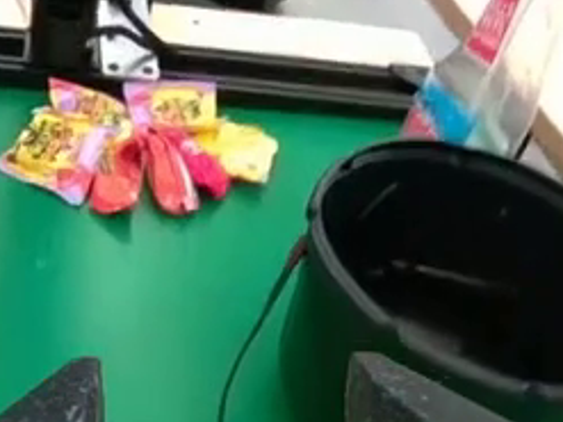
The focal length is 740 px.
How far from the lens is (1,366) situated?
402 millimetres

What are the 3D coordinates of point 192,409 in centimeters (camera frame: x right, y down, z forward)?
(-5.1, 11.4, 41.7)

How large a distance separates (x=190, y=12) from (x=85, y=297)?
423 millimetres

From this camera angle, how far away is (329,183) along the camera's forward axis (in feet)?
1.29

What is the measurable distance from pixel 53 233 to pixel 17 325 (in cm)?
8.7

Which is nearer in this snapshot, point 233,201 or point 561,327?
point 561,327

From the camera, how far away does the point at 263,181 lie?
58.7 centimetres

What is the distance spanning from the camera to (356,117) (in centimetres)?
71.2

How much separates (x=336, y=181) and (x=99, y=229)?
19.1cm

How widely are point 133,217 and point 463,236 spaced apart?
0.730ft

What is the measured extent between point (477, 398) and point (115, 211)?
0.957ft

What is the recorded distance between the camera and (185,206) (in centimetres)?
54.0

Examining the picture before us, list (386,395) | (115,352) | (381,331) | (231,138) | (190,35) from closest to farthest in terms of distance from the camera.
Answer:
(386,395) → (381,331) → (115,352) → (231,138) → (190,35)

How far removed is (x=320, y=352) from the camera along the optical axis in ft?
1.21

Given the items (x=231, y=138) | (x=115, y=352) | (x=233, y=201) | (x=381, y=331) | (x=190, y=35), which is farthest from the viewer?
(x=190, y=35)

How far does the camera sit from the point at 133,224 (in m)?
0.52

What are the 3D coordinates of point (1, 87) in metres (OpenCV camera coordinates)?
(-0.239, -0.106, 0.610)

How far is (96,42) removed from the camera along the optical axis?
2.085 feet

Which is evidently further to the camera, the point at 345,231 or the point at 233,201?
the point at 233,201

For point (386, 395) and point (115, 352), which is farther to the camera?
point (115, 352)

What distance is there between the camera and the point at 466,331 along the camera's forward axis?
488 mm

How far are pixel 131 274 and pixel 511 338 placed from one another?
239 mm

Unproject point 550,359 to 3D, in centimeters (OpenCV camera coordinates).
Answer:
(14.9, 8.5, 44.3)
